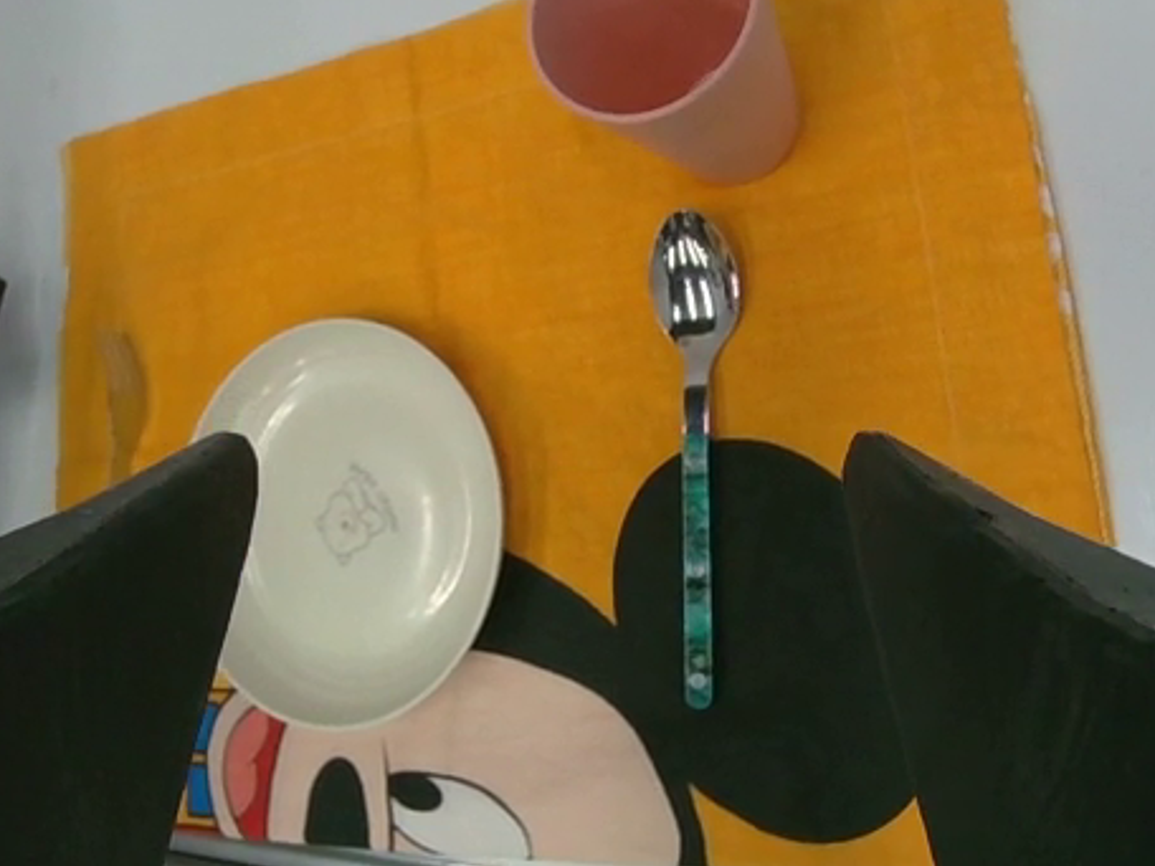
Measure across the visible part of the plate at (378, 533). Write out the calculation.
True size ≈ 19.9 cm
Edge pixels: (335, 319), (375, 722)
Apparent size = √((375 − 335)² + (722 − 319)²) = 405 px
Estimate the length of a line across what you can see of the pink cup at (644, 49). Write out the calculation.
True size ≈ 8.4 cm
Edge pixels: (542, 79), (770, 12)
Apparent size = √((770 − 542)² + (79 − 12)²) = 238 px
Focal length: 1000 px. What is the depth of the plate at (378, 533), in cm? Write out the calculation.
Depth = focal length × true size / apparent size = 1000 × 19.9 / 405 = 49.1 cm
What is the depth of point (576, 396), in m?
0.468
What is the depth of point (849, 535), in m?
0.407
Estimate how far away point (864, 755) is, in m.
0.391
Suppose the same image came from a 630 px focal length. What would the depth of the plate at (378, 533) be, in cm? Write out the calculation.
Depth = focal length × true size / apparent size = 630 × 19.9 / 405 = 31.0 cm
